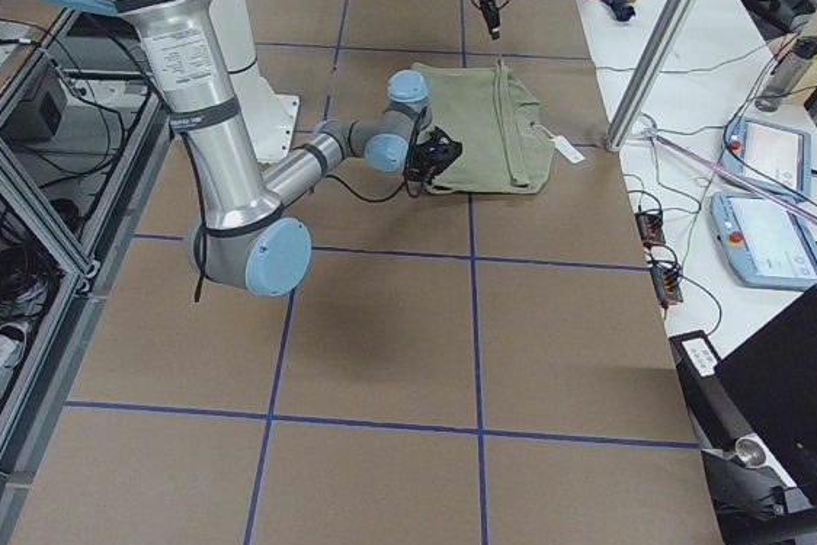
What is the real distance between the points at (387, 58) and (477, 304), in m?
0.918
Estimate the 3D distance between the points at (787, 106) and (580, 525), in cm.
157.6
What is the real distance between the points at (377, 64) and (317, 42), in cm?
21.9
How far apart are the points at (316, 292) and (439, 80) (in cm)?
79.1
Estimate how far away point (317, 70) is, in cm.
163.6
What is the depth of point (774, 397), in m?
0.897
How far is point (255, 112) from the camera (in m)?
1.383
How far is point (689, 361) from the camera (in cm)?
112.5
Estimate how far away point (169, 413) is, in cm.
102.2
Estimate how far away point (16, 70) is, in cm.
168.4
